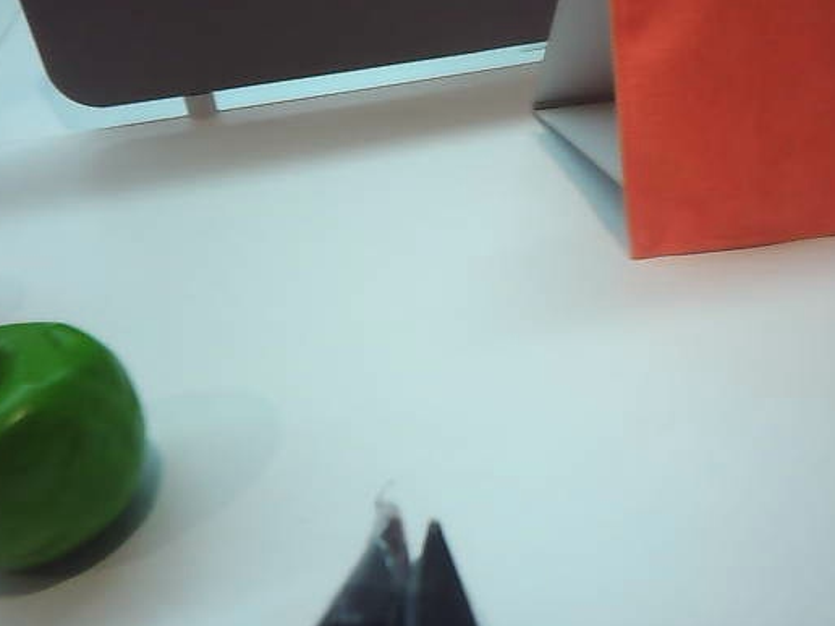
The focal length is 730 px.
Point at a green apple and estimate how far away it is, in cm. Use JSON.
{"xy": [49, 421], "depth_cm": 22.6}
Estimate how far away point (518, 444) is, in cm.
28.8
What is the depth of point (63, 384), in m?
0.23
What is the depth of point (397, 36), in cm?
63.0
